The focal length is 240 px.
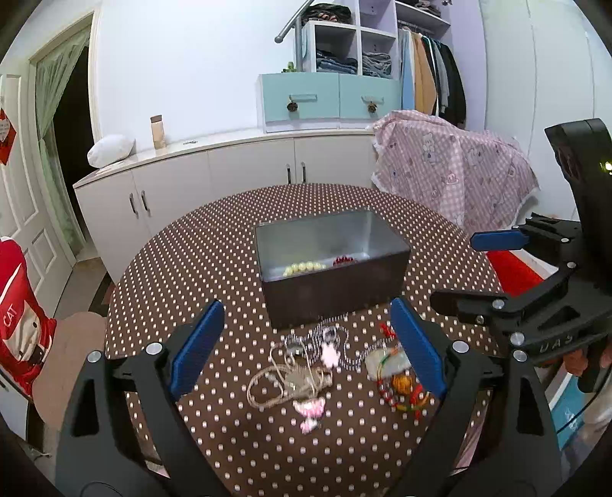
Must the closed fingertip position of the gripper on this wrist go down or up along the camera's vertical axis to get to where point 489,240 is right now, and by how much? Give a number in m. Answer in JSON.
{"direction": "up", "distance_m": 0.031}

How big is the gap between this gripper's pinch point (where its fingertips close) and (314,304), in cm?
8.1

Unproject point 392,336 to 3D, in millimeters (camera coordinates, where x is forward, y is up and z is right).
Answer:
(200, -94, 80)

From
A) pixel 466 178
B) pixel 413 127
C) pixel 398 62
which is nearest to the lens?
pixel 466 178

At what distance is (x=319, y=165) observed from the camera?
1059 millimetres

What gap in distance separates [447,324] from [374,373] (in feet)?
0.333

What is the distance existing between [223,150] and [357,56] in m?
0.819

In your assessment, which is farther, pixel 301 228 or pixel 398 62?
pixel 398 62

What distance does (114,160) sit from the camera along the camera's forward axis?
94.8 centimetres

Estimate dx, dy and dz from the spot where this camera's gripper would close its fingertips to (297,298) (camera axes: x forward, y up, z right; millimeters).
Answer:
(67, -18, -8)

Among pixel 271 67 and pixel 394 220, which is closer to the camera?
pixel 394 220

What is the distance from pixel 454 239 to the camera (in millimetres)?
333

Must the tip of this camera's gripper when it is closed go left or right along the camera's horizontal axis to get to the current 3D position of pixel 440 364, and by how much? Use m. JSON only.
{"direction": "right", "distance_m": 0.045}

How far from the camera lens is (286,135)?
0.952m

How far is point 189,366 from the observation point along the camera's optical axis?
68mm

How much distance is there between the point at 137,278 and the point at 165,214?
81.3 cm

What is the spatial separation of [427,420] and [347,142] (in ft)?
3.562

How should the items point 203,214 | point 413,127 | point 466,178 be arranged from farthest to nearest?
point 413,127, point 466,178, point 203,214

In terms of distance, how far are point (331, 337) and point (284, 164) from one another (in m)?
0.918

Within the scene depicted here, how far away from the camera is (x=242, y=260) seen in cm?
31.1

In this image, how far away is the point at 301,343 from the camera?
0.193 metres

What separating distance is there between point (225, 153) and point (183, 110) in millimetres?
588

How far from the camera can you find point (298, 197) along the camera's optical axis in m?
0.489

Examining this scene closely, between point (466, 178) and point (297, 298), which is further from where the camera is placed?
point (466, 178)

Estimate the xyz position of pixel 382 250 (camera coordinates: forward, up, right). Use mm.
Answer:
(267, -16, 87)

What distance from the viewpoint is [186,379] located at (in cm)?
6.3

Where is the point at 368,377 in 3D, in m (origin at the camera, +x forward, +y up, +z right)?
(0.168, -0.117, 0.051)
